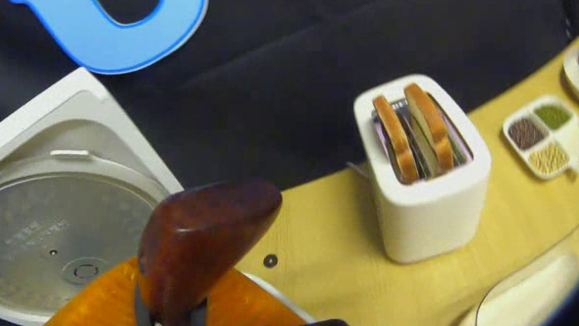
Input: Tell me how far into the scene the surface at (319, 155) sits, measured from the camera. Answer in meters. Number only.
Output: 0.598
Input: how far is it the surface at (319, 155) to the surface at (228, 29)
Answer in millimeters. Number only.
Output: 308
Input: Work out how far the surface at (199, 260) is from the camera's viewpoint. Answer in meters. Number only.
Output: 0.076
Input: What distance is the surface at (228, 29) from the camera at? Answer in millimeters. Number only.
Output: 410
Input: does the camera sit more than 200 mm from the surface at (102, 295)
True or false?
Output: False
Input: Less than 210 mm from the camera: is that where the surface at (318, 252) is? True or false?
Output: False
